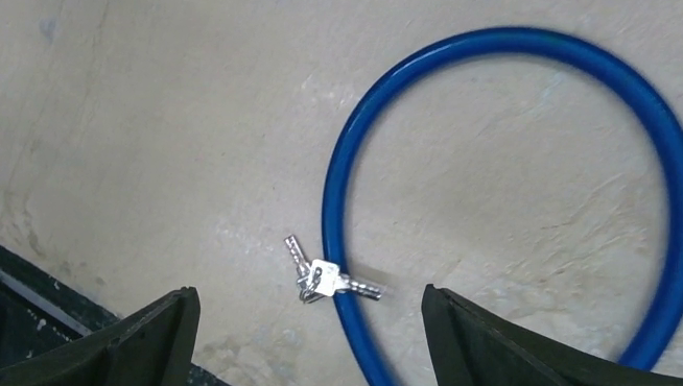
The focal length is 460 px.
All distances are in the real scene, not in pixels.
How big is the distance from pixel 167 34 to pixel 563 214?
0.825ft

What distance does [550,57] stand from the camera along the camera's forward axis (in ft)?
0.70

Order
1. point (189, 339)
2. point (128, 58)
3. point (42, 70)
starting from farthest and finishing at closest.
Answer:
point (42, 70) → point (128, 58) → point (189, 339)

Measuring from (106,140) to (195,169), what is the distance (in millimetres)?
78

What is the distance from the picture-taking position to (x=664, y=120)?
0.20 meters

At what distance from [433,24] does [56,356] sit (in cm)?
21.5

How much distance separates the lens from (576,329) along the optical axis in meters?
0.22

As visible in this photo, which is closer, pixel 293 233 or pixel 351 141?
pixel 351 141

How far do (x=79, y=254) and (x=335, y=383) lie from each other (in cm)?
21.3

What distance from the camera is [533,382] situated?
0.250 feet

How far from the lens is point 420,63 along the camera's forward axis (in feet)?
0.74

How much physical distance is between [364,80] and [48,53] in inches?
9.52

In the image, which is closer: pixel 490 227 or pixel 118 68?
pixel 490 227

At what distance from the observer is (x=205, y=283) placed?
0.29m

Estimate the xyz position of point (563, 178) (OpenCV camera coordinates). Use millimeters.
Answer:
(104, -7, 219)

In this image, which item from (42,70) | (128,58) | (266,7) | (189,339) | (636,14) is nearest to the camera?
(189,339)

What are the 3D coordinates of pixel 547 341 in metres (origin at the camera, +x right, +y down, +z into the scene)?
(0.042, 0.031, 0.095)

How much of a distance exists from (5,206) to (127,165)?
13.7 cm

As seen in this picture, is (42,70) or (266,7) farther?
(42,70)

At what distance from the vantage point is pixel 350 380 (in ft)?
0.86

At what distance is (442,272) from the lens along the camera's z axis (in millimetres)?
240

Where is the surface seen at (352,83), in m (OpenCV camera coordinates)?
(0.006, -0.059, 0.248)

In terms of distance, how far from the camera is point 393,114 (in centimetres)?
24.2
